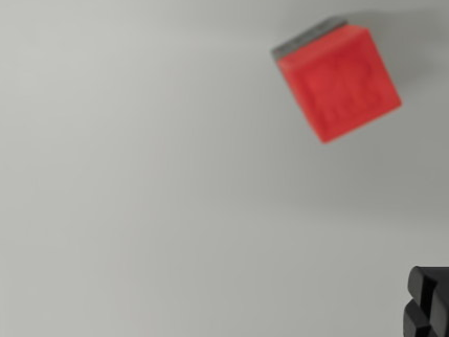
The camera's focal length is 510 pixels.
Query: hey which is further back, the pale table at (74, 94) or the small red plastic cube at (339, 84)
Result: the pale table
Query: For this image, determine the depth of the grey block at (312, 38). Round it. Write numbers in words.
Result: fifteen inches
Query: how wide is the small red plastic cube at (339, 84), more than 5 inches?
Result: no
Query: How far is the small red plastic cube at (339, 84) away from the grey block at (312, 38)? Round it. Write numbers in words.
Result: two inches
